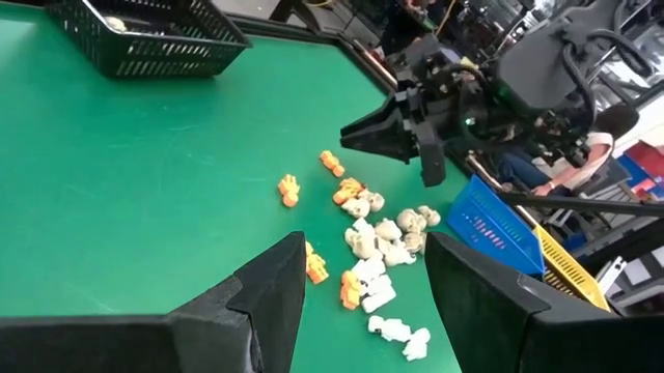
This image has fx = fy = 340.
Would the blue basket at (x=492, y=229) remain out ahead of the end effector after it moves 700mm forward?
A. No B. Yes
A.
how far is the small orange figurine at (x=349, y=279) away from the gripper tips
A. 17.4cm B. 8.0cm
A.
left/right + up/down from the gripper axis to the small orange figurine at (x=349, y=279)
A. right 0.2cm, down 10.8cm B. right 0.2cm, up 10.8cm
A.
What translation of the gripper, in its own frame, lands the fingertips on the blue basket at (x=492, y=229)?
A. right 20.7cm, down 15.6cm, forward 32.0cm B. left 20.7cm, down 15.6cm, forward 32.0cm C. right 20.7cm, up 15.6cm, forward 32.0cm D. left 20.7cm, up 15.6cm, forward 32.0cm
A.
